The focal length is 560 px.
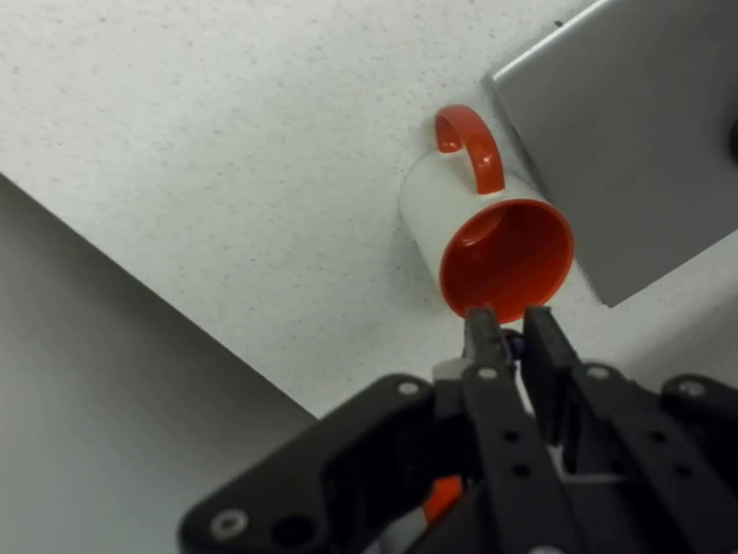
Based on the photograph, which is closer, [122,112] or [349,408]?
[349,408]

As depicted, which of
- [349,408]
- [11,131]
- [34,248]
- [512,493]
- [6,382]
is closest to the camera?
[512,493]

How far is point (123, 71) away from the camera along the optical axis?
1.058 ft

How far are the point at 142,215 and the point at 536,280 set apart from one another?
25.2 centimetres

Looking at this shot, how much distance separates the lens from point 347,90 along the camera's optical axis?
34.8 centimetres

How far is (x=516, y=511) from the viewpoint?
0.078 m

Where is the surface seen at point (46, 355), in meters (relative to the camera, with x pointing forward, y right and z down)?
(0.397, -0.218, 0.054)

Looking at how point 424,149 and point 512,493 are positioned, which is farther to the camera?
point 424,149

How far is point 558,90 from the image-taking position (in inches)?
13.89

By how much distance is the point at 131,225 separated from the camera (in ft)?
1.212

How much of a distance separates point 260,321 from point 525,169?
0.223 m

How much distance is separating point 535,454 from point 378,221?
31.5cm

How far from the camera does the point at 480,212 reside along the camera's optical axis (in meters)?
0.298

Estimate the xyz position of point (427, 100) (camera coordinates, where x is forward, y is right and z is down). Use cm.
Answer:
(35.9, 3.8, -11.3)

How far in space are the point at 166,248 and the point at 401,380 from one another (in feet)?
0.979

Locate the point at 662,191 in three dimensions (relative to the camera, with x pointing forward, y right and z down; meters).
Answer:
(0.405, 0.217, -0.063)

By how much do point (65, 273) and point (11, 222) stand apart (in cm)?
5.1

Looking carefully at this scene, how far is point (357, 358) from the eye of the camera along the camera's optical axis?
463 millimetres

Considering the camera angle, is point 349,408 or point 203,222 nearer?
point 349,408

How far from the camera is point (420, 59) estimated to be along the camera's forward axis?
34.6 centimetres

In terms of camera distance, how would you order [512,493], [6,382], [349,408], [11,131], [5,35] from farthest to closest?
[6,382] > [11,131] > [5,35] > [349,408] > [512,493]

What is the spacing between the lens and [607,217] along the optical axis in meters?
0.409

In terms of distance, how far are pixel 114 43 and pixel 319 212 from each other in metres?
0.151
